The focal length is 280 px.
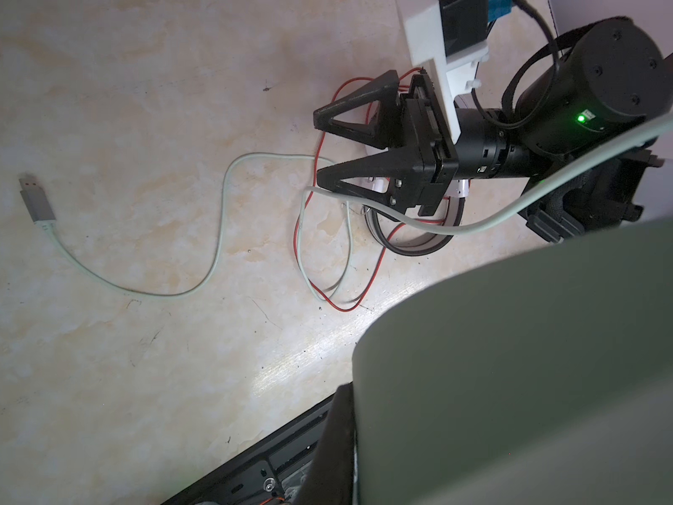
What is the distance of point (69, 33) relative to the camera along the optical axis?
0.33 metres

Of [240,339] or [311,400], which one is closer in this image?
[240,339]

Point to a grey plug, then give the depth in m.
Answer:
(37,203), 0.328 m

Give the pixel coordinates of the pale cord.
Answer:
[221, 218]

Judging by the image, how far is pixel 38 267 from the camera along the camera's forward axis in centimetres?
34.1

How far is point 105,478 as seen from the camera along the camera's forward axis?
369 mm

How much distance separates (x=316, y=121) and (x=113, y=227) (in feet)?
0.91

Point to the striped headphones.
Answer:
(408, 250)

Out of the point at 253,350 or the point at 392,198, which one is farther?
the point at 253,350

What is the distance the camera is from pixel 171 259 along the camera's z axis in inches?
14.60

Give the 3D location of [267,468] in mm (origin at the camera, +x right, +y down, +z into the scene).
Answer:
(-91, 272, 403)

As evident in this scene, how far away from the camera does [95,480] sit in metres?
0.37

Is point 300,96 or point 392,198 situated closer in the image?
point 392,198

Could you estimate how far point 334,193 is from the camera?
8.98 inches

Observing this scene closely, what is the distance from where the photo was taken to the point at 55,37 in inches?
13.02

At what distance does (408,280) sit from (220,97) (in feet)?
1.19

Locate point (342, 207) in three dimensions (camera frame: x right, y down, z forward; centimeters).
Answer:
(1.1, -6.4, 41.8)

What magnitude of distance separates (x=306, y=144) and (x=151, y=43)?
8.29 inches

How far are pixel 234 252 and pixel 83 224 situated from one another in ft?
0.54

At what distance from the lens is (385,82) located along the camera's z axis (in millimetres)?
228
